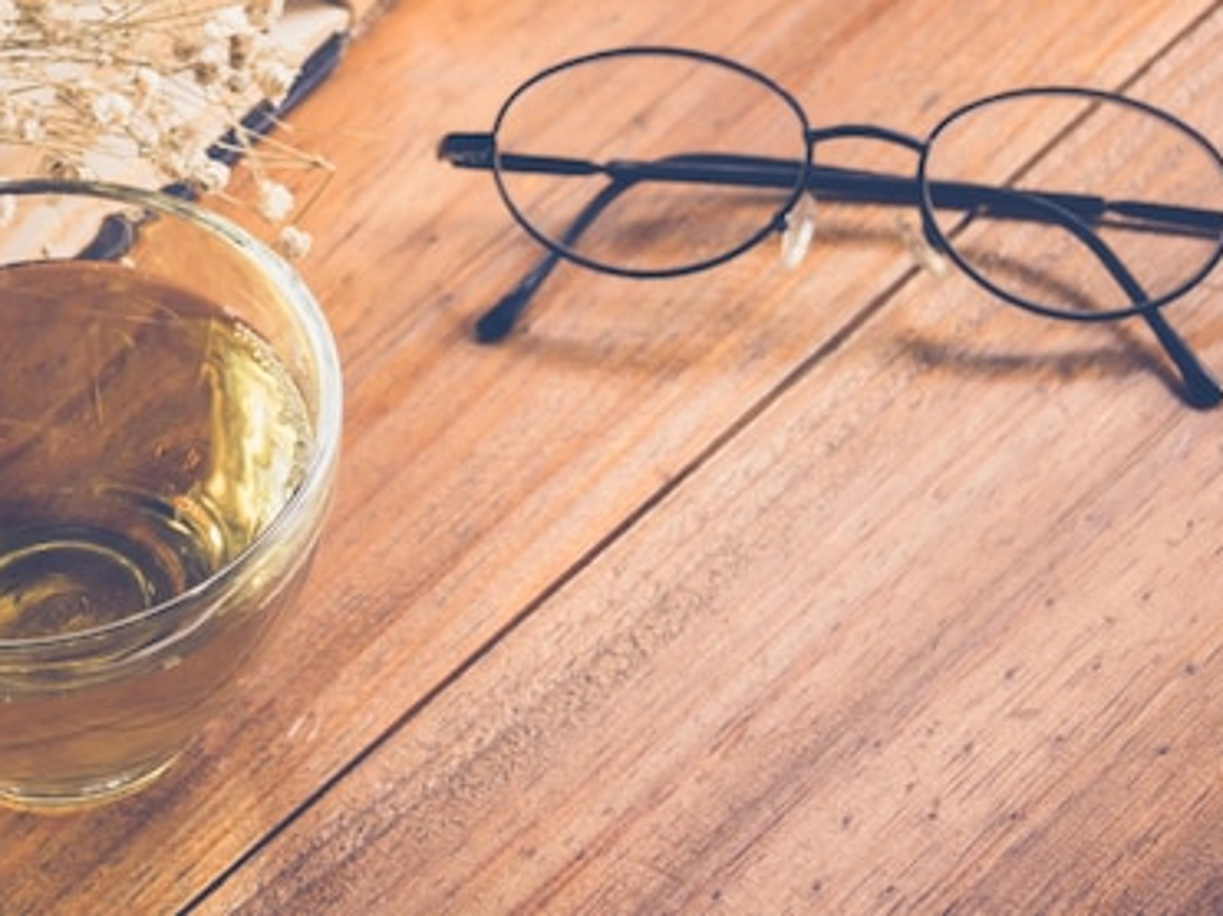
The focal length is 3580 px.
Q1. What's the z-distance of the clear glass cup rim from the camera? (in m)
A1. 0.454

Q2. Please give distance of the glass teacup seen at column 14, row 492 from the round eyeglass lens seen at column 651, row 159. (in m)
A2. 0.131

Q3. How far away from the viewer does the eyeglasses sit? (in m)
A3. 0.575

